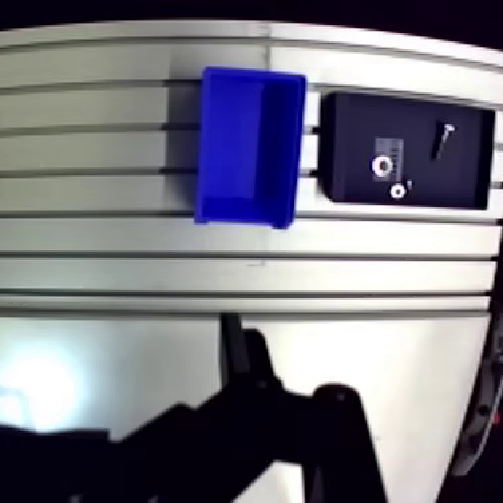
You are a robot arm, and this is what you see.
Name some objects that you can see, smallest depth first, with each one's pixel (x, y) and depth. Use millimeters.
black tray: [380, 150]; 556 mm
blue plastic bin: [252, 129]; 559 mm

